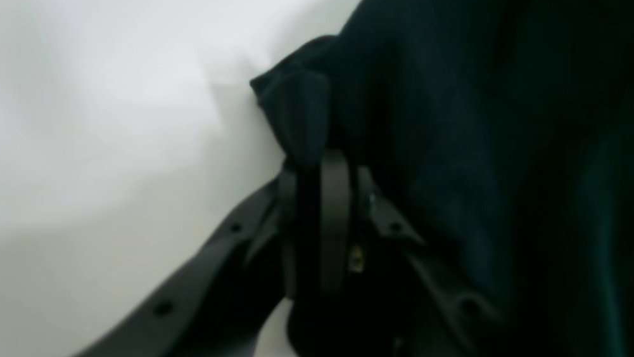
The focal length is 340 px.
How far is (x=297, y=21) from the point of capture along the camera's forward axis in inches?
5.01

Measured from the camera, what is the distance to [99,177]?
0.112 meters

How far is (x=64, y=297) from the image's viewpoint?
10.5 cm

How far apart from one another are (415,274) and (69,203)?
0.353 ft

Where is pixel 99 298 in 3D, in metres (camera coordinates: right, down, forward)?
(-0.068, 0.038, 0.107)

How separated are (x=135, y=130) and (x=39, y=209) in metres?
0.038

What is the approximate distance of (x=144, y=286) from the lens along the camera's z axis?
110 millimetres

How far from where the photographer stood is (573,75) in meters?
0.130

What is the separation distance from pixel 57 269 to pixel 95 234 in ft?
0.049

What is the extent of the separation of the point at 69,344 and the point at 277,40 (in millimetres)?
120

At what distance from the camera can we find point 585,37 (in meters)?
0.130

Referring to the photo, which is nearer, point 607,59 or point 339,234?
point 339,234

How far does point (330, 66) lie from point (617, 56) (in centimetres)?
11.2

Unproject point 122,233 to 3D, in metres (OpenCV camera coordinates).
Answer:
(-0.063, 0.018, 0.111)

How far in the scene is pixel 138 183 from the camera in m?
0.114

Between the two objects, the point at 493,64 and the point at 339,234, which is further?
the point at 493,64

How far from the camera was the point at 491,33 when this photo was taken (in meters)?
0.128

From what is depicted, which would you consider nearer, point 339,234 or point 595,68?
point 339,234

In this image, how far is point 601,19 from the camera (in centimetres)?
13.0

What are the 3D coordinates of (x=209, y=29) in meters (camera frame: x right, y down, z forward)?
(-0.037, -0.052, 0.123)
